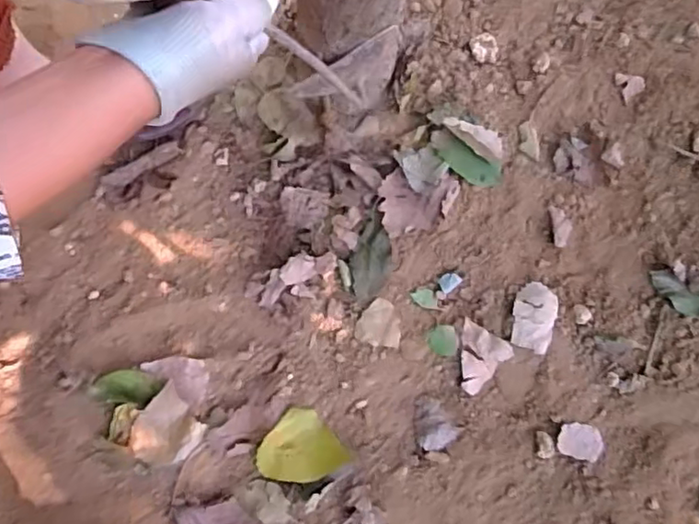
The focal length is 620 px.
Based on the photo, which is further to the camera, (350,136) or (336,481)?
(350,136)

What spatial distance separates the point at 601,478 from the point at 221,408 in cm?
37.5

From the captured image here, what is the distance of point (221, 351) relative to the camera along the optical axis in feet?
1.969

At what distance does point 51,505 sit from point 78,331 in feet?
0.513

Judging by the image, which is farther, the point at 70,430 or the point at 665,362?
the point at 665,362

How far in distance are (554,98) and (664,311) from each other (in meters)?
0.257

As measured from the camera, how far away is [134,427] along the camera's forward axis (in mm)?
568

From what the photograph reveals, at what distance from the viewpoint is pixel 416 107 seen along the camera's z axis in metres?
0.664

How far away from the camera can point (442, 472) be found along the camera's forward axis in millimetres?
590

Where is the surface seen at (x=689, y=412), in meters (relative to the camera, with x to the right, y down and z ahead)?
(0.338, 0.150, 0.615)

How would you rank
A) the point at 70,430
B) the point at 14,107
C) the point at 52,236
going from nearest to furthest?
the point at 14,107, the point at 70,430, the point at 52,236

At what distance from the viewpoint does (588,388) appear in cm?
62.2

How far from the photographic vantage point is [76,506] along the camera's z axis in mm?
553

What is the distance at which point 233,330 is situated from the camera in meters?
0.609

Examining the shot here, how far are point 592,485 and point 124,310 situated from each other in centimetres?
48.6

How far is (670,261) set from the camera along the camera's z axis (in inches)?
25.72

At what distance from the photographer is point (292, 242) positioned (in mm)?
623

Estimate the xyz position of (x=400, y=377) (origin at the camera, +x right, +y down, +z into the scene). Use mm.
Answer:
(51, 114, 612)

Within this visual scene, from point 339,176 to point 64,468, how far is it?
1.239 feet

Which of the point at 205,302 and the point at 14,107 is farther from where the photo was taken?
the point at 205,302

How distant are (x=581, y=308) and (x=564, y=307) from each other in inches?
0.71

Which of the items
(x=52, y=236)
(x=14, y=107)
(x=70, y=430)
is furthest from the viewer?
(x=52, y=236)

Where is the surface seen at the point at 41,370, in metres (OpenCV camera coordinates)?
(-0.289, 0.102, 0.581)
